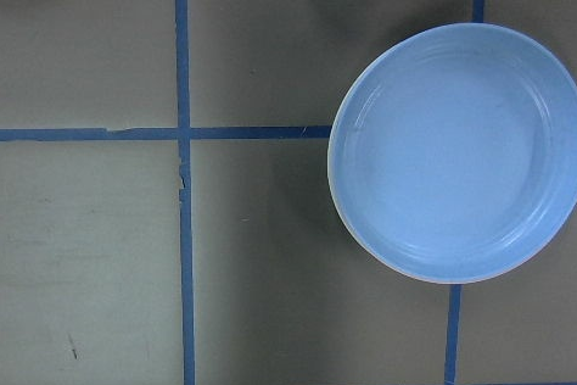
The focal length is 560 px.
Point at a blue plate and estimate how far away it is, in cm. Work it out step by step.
Position in the image: (458, 151)
Opposite edges: (376, 257), (543, 47)
Size in pixels = √((543 - 376)² + (257 - 47)²) = 268 px
True size ≈ 20.6 cm
Distance from the camera = focal length · true size / size in pixels = 560 · 20.6 / 268 = 43.0 cm
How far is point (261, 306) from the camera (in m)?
0.51
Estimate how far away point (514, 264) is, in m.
0.47
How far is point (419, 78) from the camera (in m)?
0.46
